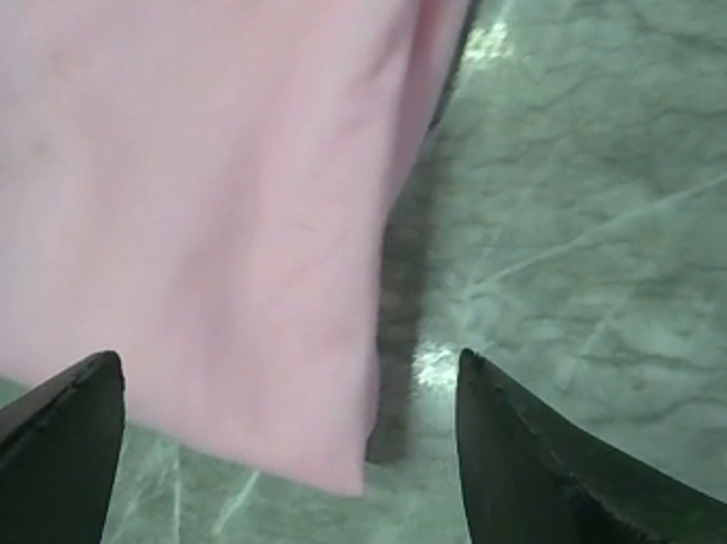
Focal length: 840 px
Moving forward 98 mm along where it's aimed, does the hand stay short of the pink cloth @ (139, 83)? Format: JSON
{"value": true}
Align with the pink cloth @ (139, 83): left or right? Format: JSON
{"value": "left"}
